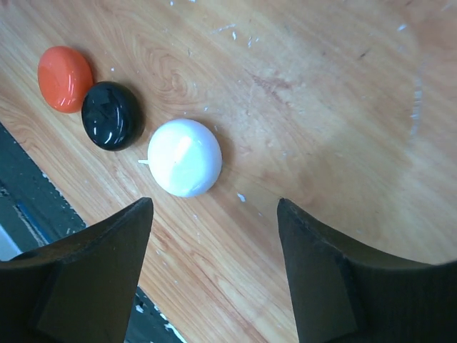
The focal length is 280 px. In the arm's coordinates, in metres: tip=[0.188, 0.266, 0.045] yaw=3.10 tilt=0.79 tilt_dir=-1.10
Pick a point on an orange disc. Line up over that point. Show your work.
Orange disc: pixel (66, 80)
Where the gripper would land: (238, 191)
Gap right in the picture ≈ -0.128 m
Gap up in the picture ≈ 0.072 m
Picture right, in the arm's axes = (cos(yaw), sin(yaw)) = (cos(3.10), sin(3.10)) = (-0.999, 0.042)
Picture up, in the arm's axes = (-sin(yaw), cos(yaw)) = (-0.042, -0.999)
Move = gap right × picture right + gap up × picture up = -0.128 × (-0.999, 0.042) + 0.072 × (-0.042, -0.999) = (0.125, -0.077) m
Target = tip + move = (0.188, 0.266) + (0.125, -0.077) = (0.313, 0.189) m
Length of the move = √(0.125² + (-0.077)²) = 0.147 m
Lined up already (within 0.02 m)? 0.147 ≥ 0.02, so no
